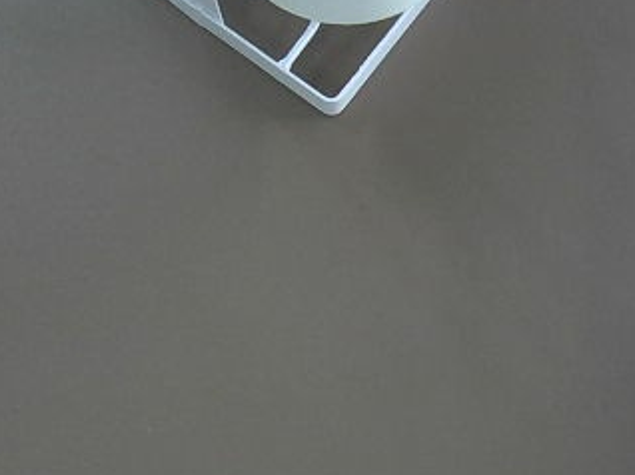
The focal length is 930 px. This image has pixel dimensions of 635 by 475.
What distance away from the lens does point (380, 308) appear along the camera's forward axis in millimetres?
356

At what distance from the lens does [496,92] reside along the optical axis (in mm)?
377

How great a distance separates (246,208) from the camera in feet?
1.207

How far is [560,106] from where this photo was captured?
37.4 cm

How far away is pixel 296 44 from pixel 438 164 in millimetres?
74

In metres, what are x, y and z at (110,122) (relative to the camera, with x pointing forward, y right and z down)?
(0.378, -0.082, -0.045)

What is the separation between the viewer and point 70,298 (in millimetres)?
361

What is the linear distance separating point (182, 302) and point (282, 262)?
1.62 inches

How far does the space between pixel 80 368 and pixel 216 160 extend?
9.6cm

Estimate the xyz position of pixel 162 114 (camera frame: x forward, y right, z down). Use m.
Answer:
(0.379, -0.061, -0.049)

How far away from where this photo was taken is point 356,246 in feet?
1.190

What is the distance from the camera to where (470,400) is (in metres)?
0.346

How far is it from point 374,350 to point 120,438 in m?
0.100

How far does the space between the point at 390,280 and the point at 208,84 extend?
10.8 cm

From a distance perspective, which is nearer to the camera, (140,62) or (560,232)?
(560,232)

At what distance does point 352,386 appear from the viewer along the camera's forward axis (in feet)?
1.146

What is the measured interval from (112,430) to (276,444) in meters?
0.061

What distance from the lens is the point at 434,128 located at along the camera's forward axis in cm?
37.4

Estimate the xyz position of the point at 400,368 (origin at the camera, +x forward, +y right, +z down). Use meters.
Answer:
(0.350, 0.032, 0.050)
